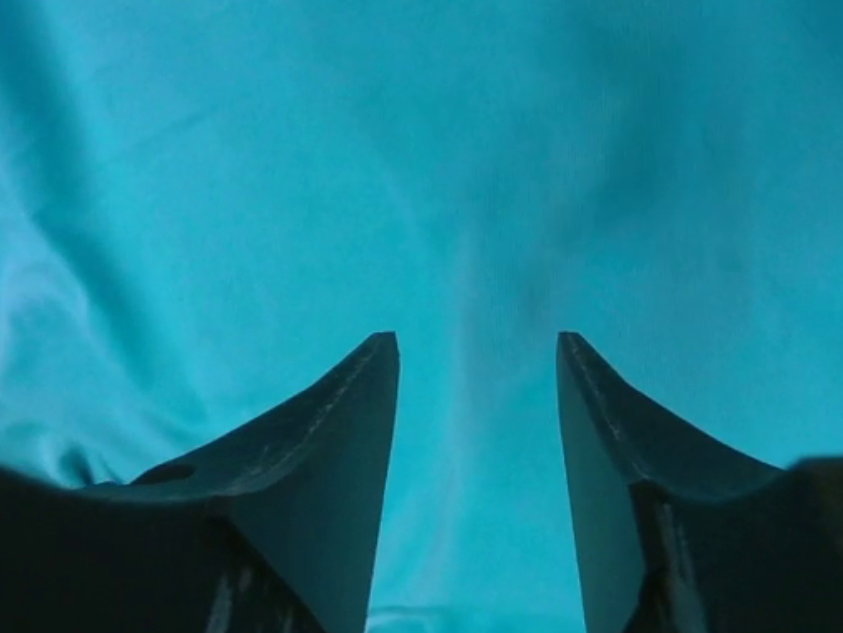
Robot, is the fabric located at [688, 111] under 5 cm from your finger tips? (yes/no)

no

